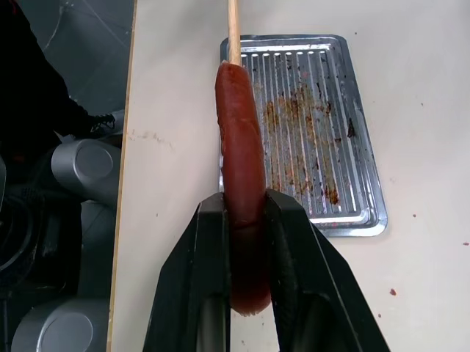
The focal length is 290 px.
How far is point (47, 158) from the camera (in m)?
0.438
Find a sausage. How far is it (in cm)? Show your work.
Pixel: (240, 135)
Endpoints: (235, 65), (253, 313)
Apparent size = √((253 − 235)² + (313 − 65)²) = 249 px
Real size ≈ 8.4 cm
Depth = focal length × real size ÷ apparent size = 290 × 8.4 ÷ 249 = 9.8 cm
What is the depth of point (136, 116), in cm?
29.9
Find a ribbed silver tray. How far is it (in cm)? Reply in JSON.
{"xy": [319, 155], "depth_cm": 26.5}
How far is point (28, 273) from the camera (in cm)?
34.0
